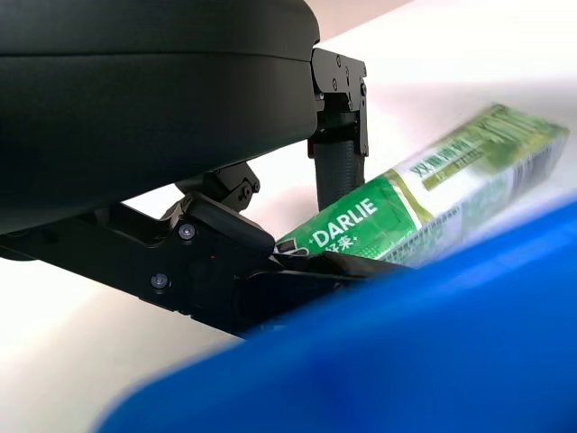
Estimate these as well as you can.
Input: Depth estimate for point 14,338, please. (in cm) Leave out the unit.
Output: 19.5
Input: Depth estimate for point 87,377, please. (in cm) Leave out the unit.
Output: 16.4
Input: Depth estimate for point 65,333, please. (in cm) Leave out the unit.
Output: 18.7
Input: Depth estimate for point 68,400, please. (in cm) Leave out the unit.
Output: 15.9
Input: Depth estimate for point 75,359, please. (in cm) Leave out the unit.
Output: 17.3
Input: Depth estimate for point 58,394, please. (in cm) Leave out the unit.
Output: 16.3
